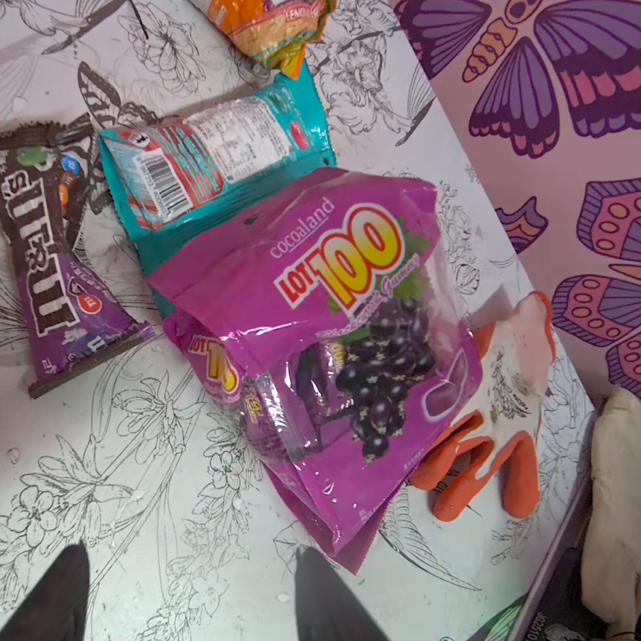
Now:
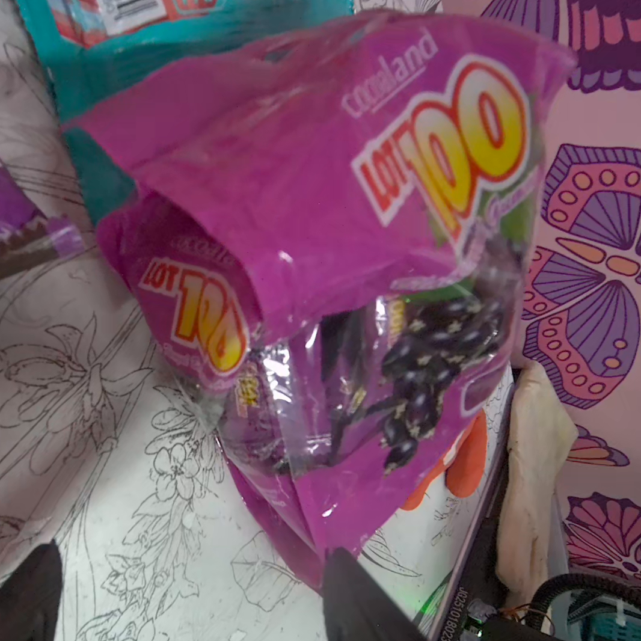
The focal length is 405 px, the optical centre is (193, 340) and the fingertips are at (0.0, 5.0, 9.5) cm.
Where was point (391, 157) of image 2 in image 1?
[303, 272]
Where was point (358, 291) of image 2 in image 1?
[297, 342]
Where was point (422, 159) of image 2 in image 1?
[328, 266]
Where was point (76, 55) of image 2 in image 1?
[148, 234]
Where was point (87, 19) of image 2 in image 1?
[153, 217]
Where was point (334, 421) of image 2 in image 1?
[316, 423]
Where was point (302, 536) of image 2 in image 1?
[314, 510]
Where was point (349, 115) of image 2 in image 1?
[273, 257]
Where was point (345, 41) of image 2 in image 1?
[283, 211]
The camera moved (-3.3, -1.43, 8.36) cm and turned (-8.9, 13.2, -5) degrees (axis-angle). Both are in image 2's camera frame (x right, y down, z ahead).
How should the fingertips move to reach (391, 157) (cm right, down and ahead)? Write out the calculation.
In image 1: (303, 272)
Lens distortion: small
Without the rotation = (303, 272) rotated by (8.9, -13.2, 5) degrees = (217, 215)
Shift in x = 217 - 391 = -174 px
Pixels from centre = 217 - 193 = 24 px
Depth = (focal length * move right - pixels from centre * move ahead) / shift = (405 * (-3.3) - 24 * 8.36) / (-174) = (-1336.5 - 200.64) / (-174) = -1537.14 / (-174) = 8.8 cm
Right of the camera ~ 4.4 cm
Down from the camera ~ -3.8 cm
Offset = (right, down, depth) - fingertips = (4.4, -3.8, 8.8) - (0.0, 5.0, 9.5) = (4.4, -8.8, -0.7) cm
If I closed now, would that point be between the fingertips? no
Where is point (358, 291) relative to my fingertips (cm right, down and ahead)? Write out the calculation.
In image 1: (297, 342)
Lens distortion: small
Without the rotation = (297, 342) rotated by (8.9, -13.2, 5) degrees = (204, 284)
Shift in x = 204 - 358 = -154 px
Pixels from centre = 204 - 193 = 11 px
Depth = (focal length * move right - pixels from centre * move ahead) / shift = (405 * (-3.3) - 11 * 8.36) / (-154) = (-1336.5 - 91.96) / (-154) = -1428.46 / (-154) = 9.3 cm
Right of the camera = (x - centre x) * depth / focal length = (358 - 193) * 9.3 / 405 = 3.8 cm
Down from the camera = (y - centre y) * depth / focal length = (291 - 340) * 9.3 / 405 = -1.1 cm
Offset = (right, down, depth) - fingertips = (3.8, -1.1, 9.3) - (0.0, 5.0, 9.5) = (3.8, -6.1, -0.2) cm
If I closed now, would that point be between the fingertips? no
